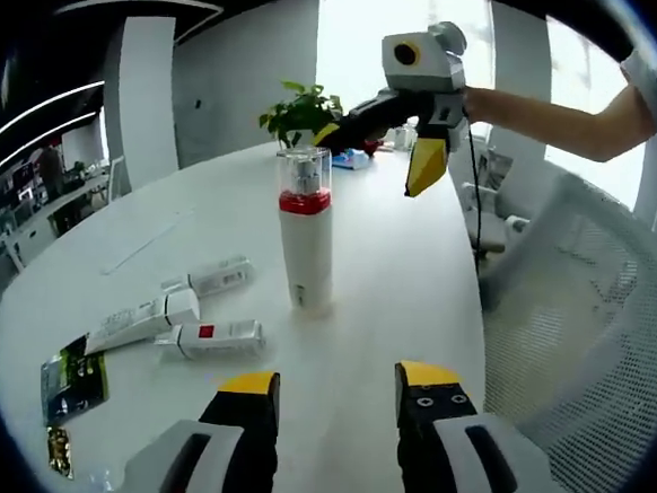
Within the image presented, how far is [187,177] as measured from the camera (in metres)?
0.807

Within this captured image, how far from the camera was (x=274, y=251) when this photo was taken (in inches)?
14.05

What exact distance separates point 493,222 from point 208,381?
166.1 centimetres

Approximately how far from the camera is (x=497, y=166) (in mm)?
1598

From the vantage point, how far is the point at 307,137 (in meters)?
0.900

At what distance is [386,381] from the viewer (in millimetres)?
181

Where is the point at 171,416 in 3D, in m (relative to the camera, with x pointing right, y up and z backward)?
(-0.141, -0.146, -0.134)

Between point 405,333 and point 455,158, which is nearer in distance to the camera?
point 405,333

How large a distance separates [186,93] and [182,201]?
3.142 meters

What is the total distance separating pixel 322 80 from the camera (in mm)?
2047

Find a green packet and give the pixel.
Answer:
[71,380]

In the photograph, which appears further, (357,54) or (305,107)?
(357,54)

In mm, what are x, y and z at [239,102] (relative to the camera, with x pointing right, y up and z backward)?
(-1072, 1742, -2358)

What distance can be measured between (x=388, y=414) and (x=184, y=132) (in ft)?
12.304

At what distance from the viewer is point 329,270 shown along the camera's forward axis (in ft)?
0.765

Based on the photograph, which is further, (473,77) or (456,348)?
(473,77)

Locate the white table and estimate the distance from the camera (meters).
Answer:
(387, 273), 0.313 meters

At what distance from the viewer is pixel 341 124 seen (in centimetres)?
22.0

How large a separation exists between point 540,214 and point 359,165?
0.652 m
